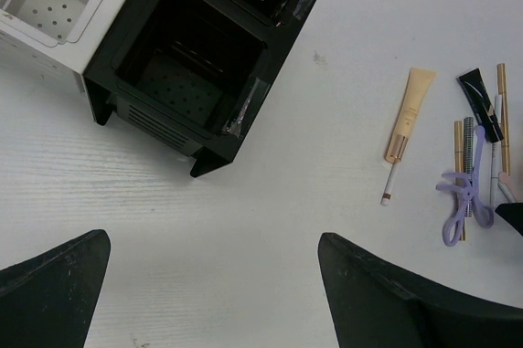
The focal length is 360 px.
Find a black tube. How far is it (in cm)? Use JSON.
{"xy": [471, 81], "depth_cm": 45.0}
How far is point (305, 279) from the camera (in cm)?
38.7
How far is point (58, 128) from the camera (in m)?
0.326
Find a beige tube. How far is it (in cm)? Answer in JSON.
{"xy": [420, 81], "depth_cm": 42.8}
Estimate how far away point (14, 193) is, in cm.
31.4
